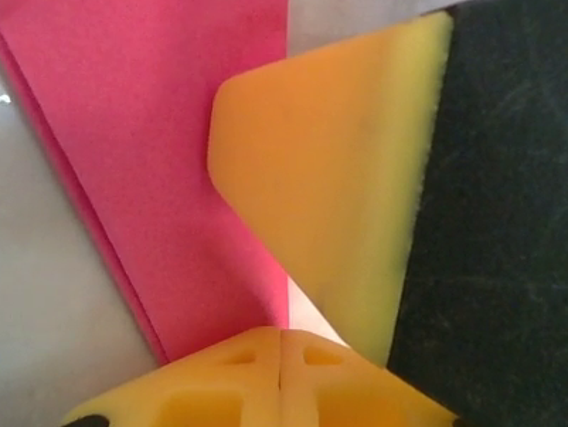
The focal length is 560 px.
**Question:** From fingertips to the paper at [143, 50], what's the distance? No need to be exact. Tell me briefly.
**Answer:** About 5 cm from the paper at [143, 50].

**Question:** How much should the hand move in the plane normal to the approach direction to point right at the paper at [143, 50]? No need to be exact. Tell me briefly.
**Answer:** Shift 2 cm to the left and 5 cm up.

